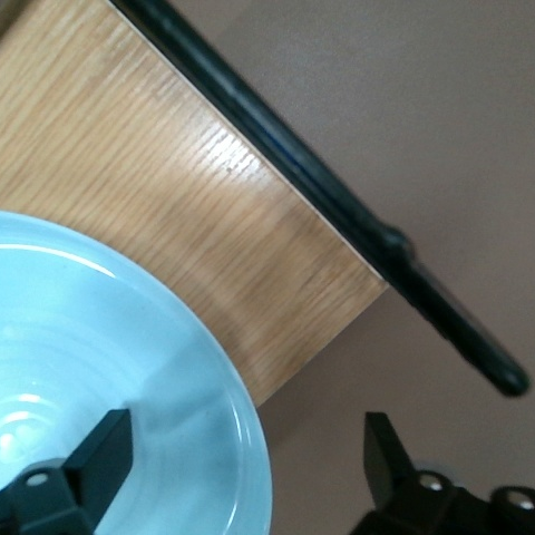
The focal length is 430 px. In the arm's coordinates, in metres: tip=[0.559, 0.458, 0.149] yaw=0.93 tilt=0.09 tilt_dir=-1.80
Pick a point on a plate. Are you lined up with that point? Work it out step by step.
Plate: at (48, 331)
Going straight down, the gripper lands at: (251, 426)
Offset right in the picture ≈ -0.070 m
Offset up in the picture ≈ 0.040 m
Picture right, in the arm's axes = (cos(yaw), sin(yaw)) = (cos(0.93), sin(0.93)) = (0.598, 0.802)
Picture up, in the arm's axes = (-sin(yaw), cos(yaw)) = (-0.802, 0.598)
Move = offset right × picture right + offset up × picture up = -0.070 × (0.598, 0.802) + 0.040 × (-0.802, 0.598) = (-0.074, -0.032) m
Goal = tip + move = (0.559, 0.458) + (-0.074, -0.032) = (0.485, 0.426) m
Distance to move = √((-0.074)² + (-0.032)²) = 0.081 m
Lined up (within 0.02 m)? 0.081 ≥ 0.02, so no
